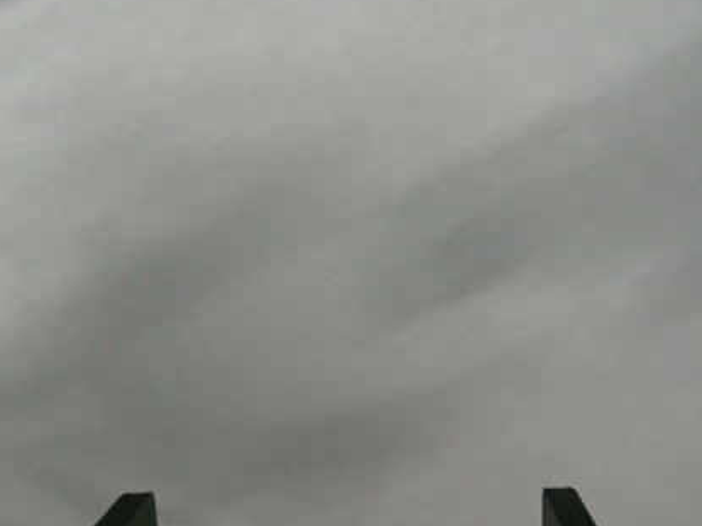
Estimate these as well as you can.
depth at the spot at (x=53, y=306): 23.1cm
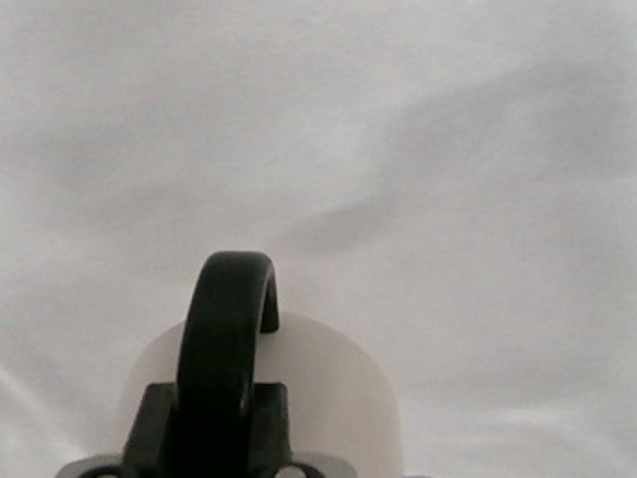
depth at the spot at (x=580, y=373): 28.9cm
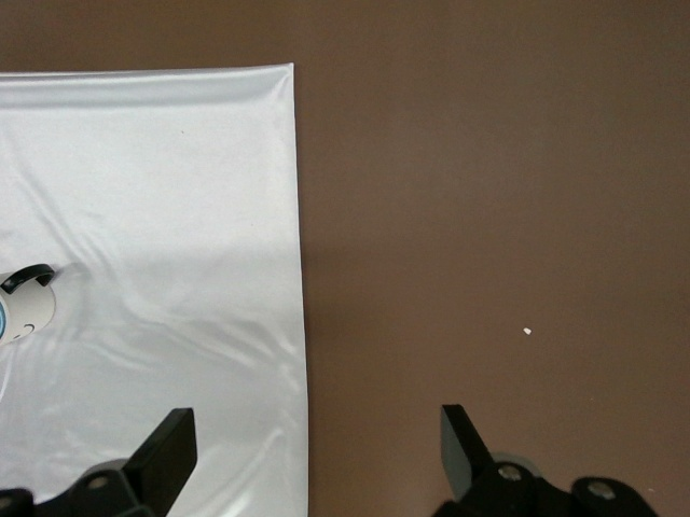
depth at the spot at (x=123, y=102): 54.1cm
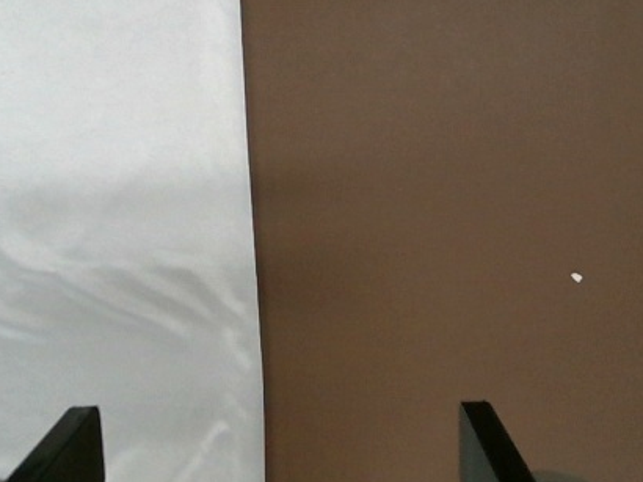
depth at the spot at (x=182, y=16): 53.5cm
